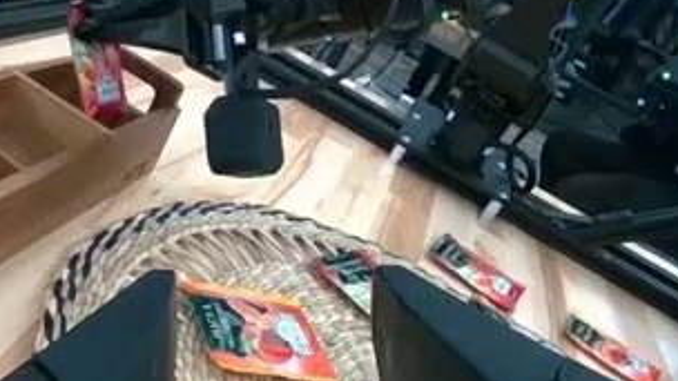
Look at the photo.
Operator: What distance separates the spot at pixel (36, 304) from the camera (metres)?
Robot: 0.31 m
Operator: Who is nearer to the camera, the spot at pixel (45, 226) or the spot at pixel (286, 134)?
Robot: The spot at pixel (45, 226)
Operator: Camera distance of the spot at pixel (373, 210) (metres)?
Robot: 0.61 m
Operator: Where along the depth axis is the spot at pixel (487, 275), counting from the camera (metres)?
Robot: 0.61 m
Operator: i need the depth for the spot at pixel (219, 232)
I need it in metres.
Robot: 0.44 m
Operator: What's the range from the camera to the spot at pixel (487, 246) (metres)?
Robot: 0.67 m
Operator: Not the pixel distance, the real one: how far is the spot at pixel (286, 134) from the spot at pixel (487, 246) (metres)?
Robot: 0.20 m
